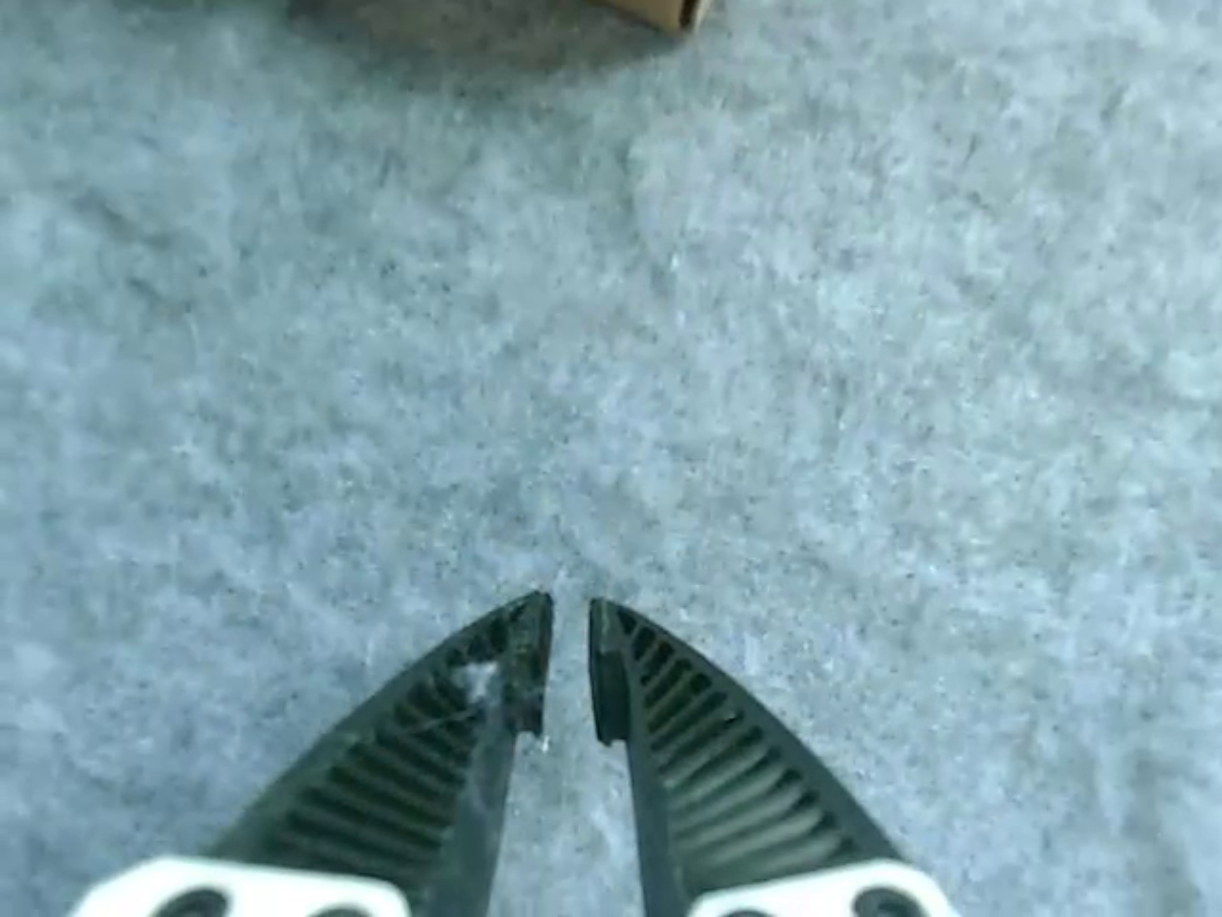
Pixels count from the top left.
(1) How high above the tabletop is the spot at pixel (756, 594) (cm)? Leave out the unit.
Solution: 0.0
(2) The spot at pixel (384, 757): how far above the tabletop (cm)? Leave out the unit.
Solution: 3.8
